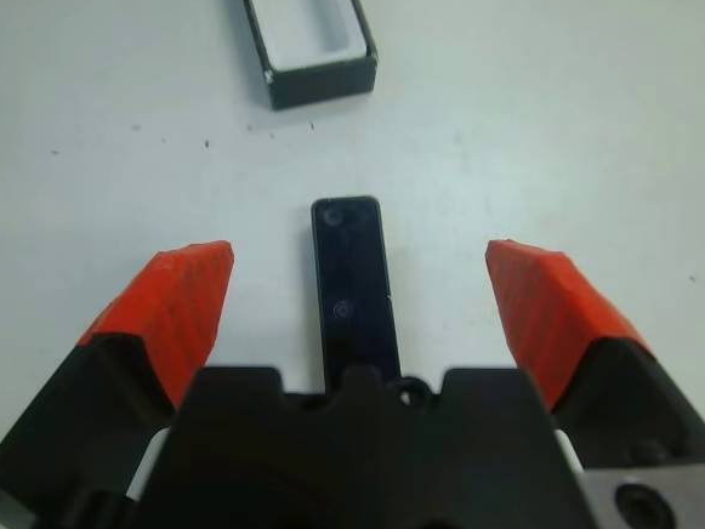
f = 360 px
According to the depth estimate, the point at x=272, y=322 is 14.1 cm from the camera.
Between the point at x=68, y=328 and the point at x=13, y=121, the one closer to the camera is the point at x=68, y=328.
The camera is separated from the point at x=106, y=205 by 15.0 cm.
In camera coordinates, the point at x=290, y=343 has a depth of 13.9 cm.
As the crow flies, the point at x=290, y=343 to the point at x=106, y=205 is 9.5 cm.
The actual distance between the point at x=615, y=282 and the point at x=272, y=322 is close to 14.3 cm.
